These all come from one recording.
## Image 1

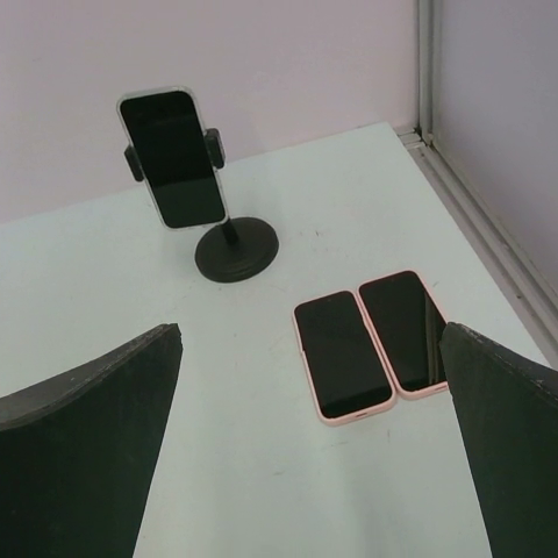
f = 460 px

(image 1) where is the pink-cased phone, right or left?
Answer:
right
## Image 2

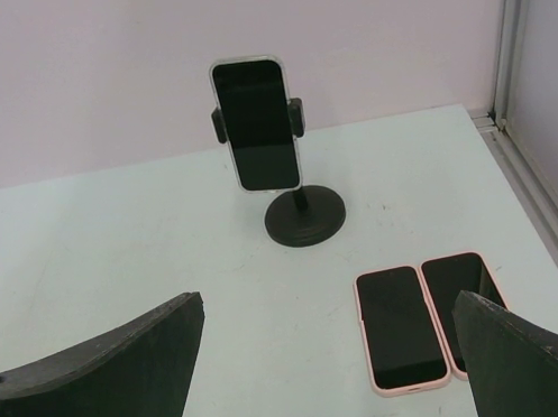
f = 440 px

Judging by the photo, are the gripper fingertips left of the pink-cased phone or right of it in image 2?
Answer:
left
